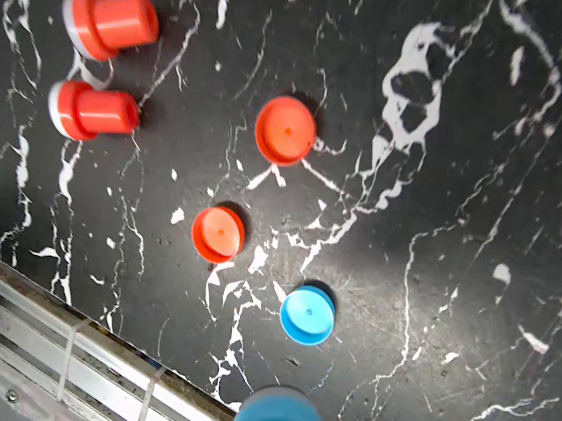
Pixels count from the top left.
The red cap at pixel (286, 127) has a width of 27 millimeters.
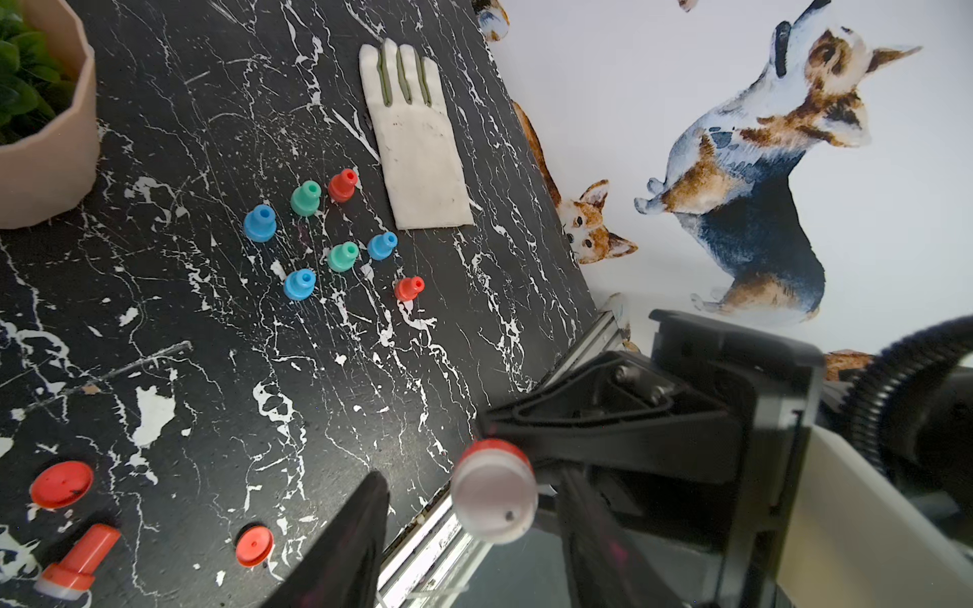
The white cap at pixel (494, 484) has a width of 25 millimeters.
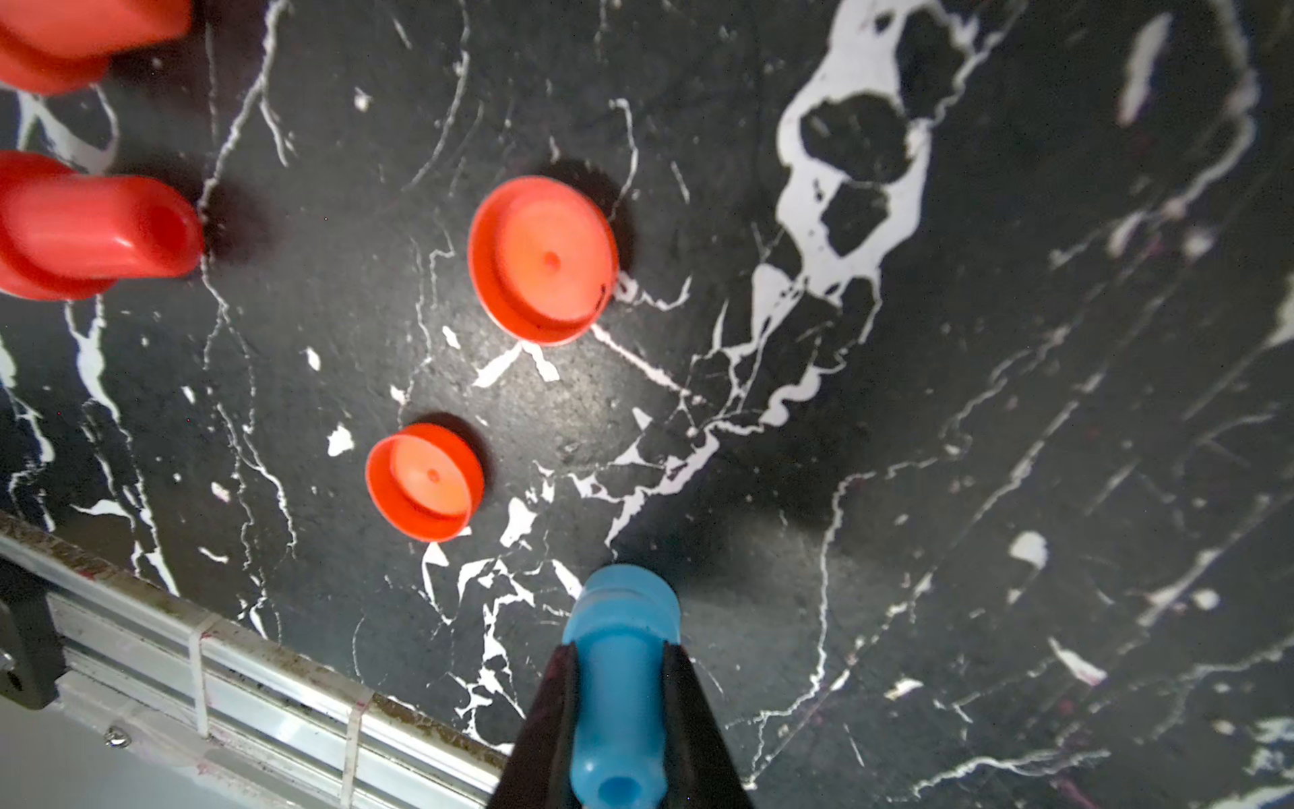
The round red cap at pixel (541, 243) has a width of 27 millimeters.
